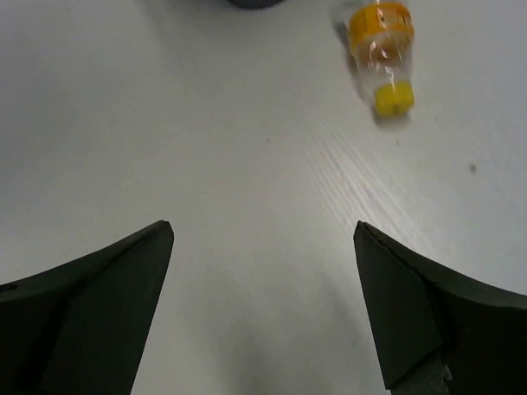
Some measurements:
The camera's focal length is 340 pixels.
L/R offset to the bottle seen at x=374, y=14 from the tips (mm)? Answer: Right: 88 millimeters.
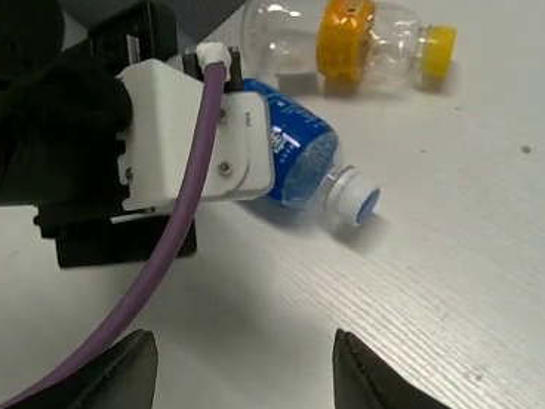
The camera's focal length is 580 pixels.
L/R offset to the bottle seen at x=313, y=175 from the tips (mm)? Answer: Right: 34 millimeters.
